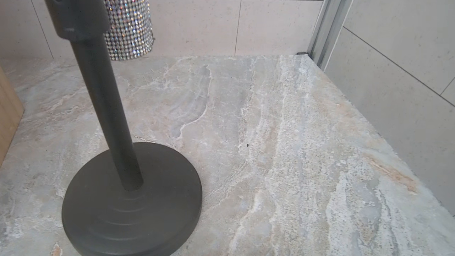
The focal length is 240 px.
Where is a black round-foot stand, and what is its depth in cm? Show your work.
Location: (125, 228)
Endpoints: (63, 225), (201, 188)
Apparent span = √((201 − 63)² + (225 − 188)²) = 143 px
Physical span ≈ 11.1 cm
Distance = focal length × physical span ÷ apparent span = 240 × 11.1 ÷ 143 = 18.6 cm
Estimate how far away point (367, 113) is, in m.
0.357
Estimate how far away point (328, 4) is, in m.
0.386
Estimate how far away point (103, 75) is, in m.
0.125
